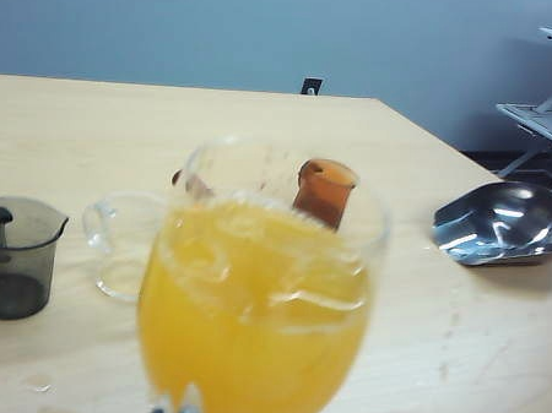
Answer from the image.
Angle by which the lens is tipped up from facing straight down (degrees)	62
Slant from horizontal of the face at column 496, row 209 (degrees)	32
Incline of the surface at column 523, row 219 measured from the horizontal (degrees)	36
